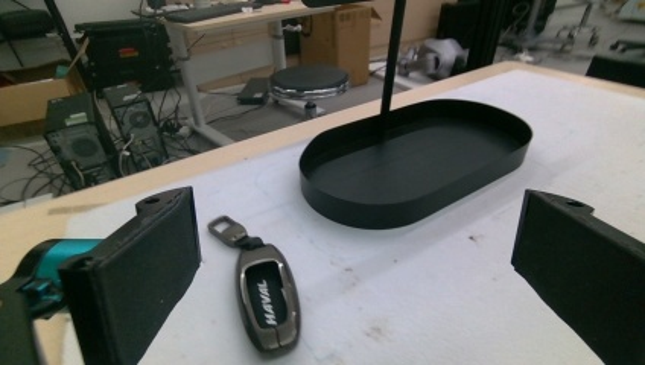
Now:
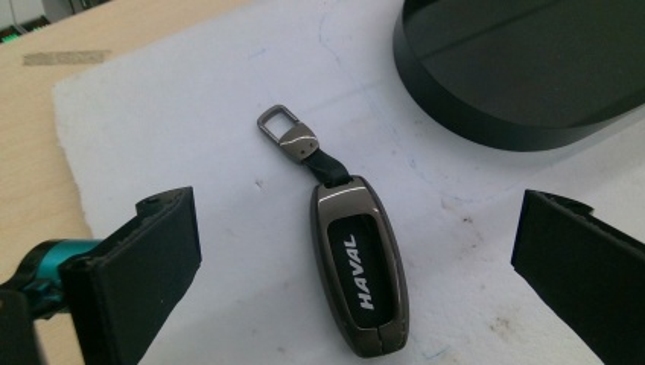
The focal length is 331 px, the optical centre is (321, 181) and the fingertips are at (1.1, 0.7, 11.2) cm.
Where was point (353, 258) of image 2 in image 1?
[263, 293]
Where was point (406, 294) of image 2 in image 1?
[300, 310]
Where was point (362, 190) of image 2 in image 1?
[271, 249]
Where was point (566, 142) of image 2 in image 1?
[411, 220]
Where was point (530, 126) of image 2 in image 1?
[386, 205]
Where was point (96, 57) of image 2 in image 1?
[103, 206]
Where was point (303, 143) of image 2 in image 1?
[236, 231]
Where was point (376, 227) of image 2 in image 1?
[278, 267]
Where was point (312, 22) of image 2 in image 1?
[250, 176]
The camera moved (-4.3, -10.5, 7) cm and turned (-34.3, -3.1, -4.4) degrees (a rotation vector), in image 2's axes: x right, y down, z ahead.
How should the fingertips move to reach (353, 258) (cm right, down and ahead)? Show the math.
Same point in image 1: (263, 293)
Lens distortion: small
Corrected for the turn = (263, 293) rotated by (34.3, 3.1, 4.4) degrees = (282, 85)
Parallax in y = 85 − 258 = -173 px
Pixels from centre = 85 − 181 = -96 px
Depth = (focal length × move down − pixels from centre × move ahead) ÷ parallax = (331 × (-10.5) − (-96) × 7) ÷ (-173) = (-3475.5 − (-672)) ÷ (-173) = -2803.5 ÷ (-173) = 16.2 cm
Right of the camera = (x − centre x) × depth ÷ focal length = (353 − 321) × 16.2 ÷ 331 = 1.6 cm
Down from the camera = (y − centre y) × depth ÷ focal length = (258 − 181) × 16.2 ÷ 331 = 3.8 cm
From the fingertips = (right, down, depth) − fingertips = (1.6, 3.8, 16.2) − (1.1, 0.7, 11.2) = (0.5, 3.1, 5.0) cm
If I closed now, would that point be between the fingertips? no
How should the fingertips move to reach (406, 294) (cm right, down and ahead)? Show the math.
Same point in image 1: (300, 310)
Lens distortion: small
Corrected for the turn = (300, 310) rotated by (34.3, 3.1, 4.4) degrees = (317, 103)
Parallax in y = 103 − 294 = -191 px
Pixels from centre = 103 − 181 = -78 px
Depth = (focal length × move down − pixels from centre × move ahead) ÷ parallax = (331 × (-10.5) − (-78) × 7) ÷ (-191) = (-3475.5 − (-546)) ÷ (-191) = -2929.5 ÷ (-191) = 15.3 cm
Right of the camera = (x − centre x) × depth ÷ focal length = (406 − 321) × 15.3 ÷ 331 = 3.9 cm
Down from the camera = (y − centre y) × depth ÷ focal length = (294 − 181) × 15.3 ÷ 331 = 5.2 cm
From the fingertips = (right, down, depth) − fingertips = (3.9, 5.2, 15.3) − (1.1, 0.7, 11.2) = (2.8, 4.5, 4.1) cm
If I closed now, would that point be between the fingertips? no
